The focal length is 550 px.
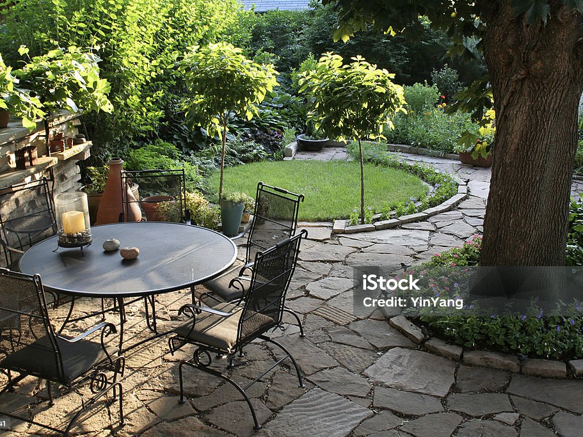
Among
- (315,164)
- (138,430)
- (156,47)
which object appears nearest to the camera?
(138,430)

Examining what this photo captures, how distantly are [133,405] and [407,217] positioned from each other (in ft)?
14.1

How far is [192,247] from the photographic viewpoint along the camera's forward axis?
3.90 metres

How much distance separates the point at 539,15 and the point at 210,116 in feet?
12.1

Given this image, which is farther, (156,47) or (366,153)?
(366,153)

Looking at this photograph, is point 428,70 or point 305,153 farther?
point 428,70

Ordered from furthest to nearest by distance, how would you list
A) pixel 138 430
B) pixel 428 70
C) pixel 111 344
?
1. pixel 428 70
2. pixel 111 344
3. pixel 138 430

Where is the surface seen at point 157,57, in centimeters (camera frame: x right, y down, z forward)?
(-203, -242, 830)

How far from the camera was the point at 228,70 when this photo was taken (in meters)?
5.51

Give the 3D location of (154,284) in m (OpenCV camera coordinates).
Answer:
(-0.82, 0.39, 3.28)

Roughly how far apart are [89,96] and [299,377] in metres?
3.34

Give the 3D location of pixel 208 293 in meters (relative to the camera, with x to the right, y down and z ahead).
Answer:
(-0.60, 0.55, 4.02)

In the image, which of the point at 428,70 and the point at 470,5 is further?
the point at 428,70

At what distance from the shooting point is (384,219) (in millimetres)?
6657

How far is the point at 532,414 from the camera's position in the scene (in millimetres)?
3258

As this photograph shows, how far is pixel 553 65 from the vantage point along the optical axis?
12.3 ft

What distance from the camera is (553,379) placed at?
362 cm

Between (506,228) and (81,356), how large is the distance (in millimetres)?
3109

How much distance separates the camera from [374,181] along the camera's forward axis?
27.5 feet

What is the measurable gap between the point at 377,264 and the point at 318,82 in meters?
2.18

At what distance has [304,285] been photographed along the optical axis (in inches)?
197

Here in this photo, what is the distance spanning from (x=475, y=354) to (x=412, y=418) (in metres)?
0.80

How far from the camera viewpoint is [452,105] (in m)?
5.00
